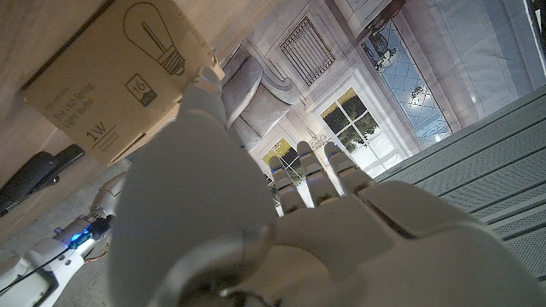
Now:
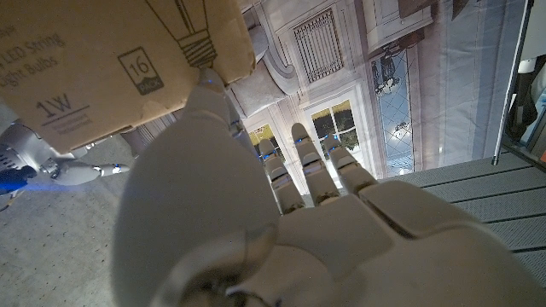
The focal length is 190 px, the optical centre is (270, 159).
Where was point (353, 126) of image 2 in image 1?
[365, 110]
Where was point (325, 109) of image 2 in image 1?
[332, 104]
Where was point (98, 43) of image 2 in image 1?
[112, 79]
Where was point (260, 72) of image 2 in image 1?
[262, 94]
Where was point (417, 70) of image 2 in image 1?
[411, 32]
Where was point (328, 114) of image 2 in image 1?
[336, 108]
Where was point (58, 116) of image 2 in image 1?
[99, 138]
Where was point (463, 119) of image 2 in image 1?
[487, 59]
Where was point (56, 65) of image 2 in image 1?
[92, 103]
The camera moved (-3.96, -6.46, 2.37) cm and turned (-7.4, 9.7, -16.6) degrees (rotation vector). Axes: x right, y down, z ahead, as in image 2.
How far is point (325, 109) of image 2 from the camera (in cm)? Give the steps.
Same point in image 1: (332, 104)
Lens distortion: small
Without the rotation = (332, 104) rotated by (7.4, -9.7, 16.6) degrees = (316, 96)
Parallax in y = 96 - 109 = -13 px
Pixels from centre = 96 - 159 = -63 px
Depth = (focal length · move down - pixels from centre · move ahead) / parallax = (190 · (-6.46) - (-63) · 2.37) / (-13) = (-1227.4 - (-149.31)) / (-13) = -1078.09 / (-13) = 82.9 cm
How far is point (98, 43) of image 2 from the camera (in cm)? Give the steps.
Same point in image 1: (112, 79)
Lens distortion: small, but non-square pixels can throw off triangulation
Depth by eye ≈ 11.1 cm
